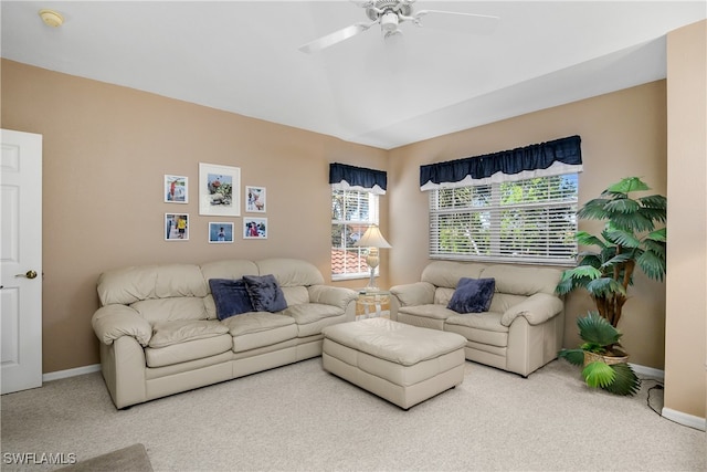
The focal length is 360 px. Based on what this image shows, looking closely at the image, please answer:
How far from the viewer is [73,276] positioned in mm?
3303

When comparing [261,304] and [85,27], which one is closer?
[85,27]

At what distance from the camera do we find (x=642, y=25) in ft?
8.53

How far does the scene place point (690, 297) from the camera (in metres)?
2.43

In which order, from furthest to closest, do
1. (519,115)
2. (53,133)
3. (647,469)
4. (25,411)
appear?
(519,115), (53,133), (25,411), (647,469)

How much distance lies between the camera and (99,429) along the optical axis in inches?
93.5

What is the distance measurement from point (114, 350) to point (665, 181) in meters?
4.74

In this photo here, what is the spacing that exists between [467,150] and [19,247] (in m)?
4.75

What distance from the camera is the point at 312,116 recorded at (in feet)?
14.6

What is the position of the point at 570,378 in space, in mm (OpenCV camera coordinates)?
(1930, 1267, 3234)

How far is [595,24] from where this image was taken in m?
2.67

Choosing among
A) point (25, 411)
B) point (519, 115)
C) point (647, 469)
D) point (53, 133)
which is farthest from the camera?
point (519, 115)

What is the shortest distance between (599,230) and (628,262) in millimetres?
645

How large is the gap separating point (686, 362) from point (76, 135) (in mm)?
5168

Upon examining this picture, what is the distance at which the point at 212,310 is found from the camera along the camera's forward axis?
360cm

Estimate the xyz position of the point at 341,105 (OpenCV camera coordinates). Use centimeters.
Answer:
(-13, -151, 422)

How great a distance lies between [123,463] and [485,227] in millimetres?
4271

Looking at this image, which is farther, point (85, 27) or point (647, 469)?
point (85, 27)

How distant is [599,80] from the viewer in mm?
3334

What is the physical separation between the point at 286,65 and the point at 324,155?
1.80 meters

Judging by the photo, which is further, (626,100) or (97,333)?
(626,100)

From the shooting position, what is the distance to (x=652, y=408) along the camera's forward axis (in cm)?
266

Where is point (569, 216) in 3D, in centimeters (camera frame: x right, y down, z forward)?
(232, -21, 390)
